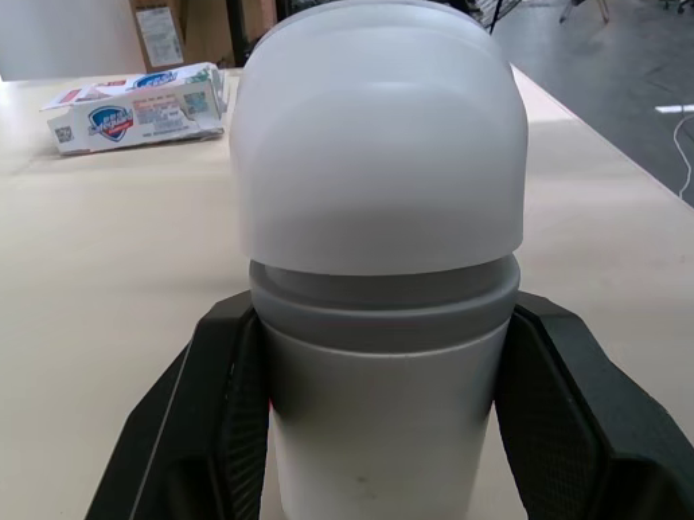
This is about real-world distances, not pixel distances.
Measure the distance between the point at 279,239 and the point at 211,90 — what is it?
34.3 cm

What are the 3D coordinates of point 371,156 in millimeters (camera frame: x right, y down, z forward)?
(3, -12, 64)

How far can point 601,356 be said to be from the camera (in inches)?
2.72

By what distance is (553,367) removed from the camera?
69 mm

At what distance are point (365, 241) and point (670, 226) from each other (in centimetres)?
22.7

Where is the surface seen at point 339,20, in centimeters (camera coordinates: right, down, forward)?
(-0.1, -3.3, 7.3)

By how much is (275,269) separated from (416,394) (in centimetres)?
2.7

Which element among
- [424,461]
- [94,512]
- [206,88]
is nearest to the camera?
[94,512]

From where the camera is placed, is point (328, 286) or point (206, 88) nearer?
point (328, 286)

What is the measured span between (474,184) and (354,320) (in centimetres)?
2.3

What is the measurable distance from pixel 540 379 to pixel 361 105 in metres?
0.043

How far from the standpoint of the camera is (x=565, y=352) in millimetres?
69

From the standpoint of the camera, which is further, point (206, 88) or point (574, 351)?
point (206, 88)

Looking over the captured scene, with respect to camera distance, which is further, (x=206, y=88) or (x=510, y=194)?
(x=206, y=88)

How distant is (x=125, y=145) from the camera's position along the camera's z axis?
0.387 m

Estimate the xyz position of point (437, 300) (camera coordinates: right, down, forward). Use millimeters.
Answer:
(12, 5, 69)

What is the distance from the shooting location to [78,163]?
374mm

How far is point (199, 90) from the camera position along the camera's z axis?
378 mm

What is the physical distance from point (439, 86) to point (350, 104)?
1.1 centimetres

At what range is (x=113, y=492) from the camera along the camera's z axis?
0.057 metres

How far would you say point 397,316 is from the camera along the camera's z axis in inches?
2.68

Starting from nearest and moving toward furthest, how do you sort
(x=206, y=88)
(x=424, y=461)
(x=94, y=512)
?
1. (x=94, y=512)
2. (x=424, y=461)
3. (x=206, y=88)

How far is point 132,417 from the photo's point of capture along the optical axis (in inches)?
2.51
